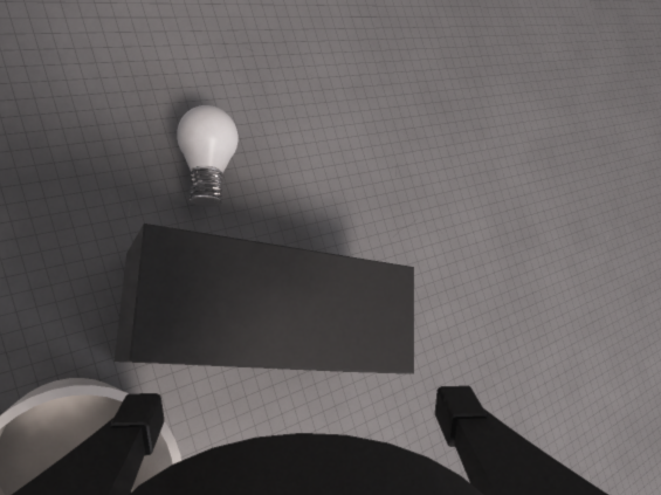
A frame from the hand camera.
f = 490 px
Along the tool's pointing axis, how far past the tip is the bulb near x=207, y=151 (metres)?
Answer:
0.139 metres
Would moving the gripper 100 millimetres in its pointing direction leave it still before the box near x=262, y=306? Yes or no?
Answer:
No
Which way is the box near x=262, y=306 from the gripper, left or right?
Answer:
Left
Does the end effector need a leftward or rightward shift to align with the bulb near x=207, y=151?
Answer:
Left
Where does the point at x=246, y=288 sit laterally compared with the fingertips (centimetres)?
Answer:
Left by 2.3 centimetres
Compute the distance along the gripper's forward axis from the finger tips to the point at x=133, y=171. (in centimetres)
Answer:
14.5 centimetres
